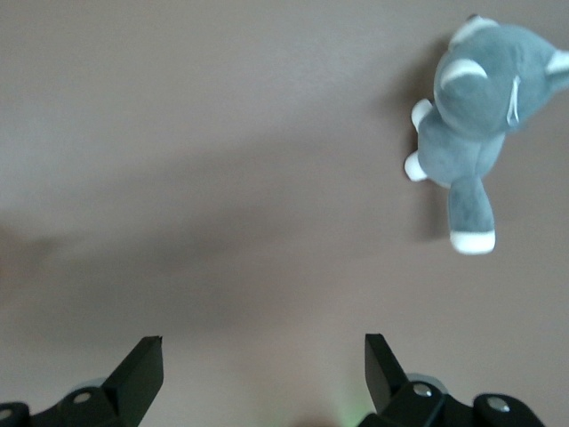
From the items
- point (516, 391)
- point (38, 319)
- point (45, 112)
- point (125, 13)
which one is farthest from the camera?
point (516, 391)

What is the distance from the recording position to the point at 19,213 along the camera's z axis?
523 mm

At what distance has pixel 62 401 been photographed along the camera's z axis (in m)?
0.10

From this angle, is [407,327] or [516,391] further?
[516,391]

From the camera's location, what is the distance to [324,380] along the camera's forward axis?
630 millimetres

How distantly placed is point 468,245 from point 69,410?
17.31 inches

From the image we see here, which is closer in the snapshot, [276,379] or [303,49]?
[303,49]

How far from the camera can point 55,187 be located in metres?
0.51

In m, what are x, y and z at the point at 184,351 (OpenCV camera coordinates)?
(-0.180, 0.242, 0.605)

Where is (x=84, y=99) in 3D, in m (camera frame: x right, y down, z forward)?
(-0.280, -0.161, 0.474)

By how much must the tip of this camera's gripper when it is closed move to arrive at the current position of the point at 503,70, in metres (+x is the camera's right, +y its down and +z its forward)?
(0.222, -0.200, 0.167)

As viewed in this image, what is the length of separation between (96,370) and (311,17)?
67.8 centimetres

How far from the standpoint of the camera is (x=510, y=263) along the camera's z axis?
22.19 inches

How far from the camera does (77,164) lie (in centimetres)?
50.1

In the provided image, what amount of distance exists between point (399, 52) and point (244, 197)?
0.30m

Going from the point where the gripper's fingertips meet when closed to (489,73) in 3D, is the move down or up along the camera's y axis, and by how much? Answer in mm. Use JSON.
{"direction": "up", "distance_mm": 198}

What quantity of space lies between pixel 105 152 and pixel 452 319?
24.60 inches

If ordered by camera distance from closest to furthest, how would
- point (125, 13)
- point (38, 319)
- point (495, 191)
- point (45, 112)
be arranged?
point (125, 13) → point (45, 112) → point (495, 191) → point (38, 319)

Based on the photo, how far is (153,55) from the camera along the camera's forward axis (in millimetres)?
459

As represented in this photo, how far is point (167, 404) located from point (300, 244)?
0.41 meters

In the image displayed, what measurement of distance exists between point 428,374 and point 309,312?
260 millimetres

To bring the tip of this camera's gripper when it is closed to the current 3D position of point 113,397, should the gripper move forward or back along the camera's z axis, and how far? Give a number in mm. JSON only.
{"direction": "back", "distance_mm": 52}

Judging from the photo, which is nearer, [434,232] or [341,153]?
[341,153]

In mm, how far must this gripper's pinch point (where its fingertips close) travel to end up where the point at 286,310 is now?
431

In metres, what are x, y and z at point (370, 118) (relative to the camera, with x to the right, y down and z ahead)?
(0.119, -0.137, 0.488)

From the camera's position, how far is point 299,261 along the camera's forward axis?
555 millimetres

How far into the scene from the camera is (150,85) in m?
0.47
